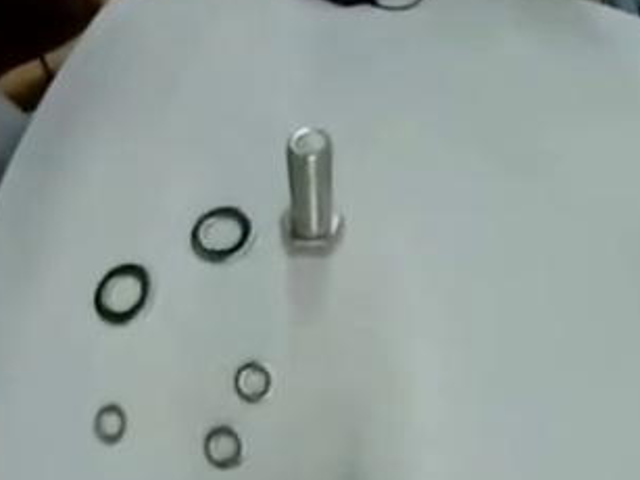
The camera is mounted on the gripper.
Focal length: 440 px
State how much farther from the camera the surface at 413,151 is than the surface at 32,389. Tell me briefly.
=> 7.9cm, approximately.
State how much farther from the camera the surface at 103,193 is than the surface at 48,334. Tell me briefly.
=> 5.3cm, approximately.
State how much farther from the camera the surface at 399,234 is than the surface at 203,343. Tell me briefly.
=> 3.1cm, approximately.
Determine whether the surface at 169,245 is located at a distance greater than 20cm from the camera. Reply YES or NO.
=> YES.
What's the straight distance from the surface at 203,343 over to the surface at 169,245? Tell me briefly.
=> Looks like 6.3cm.
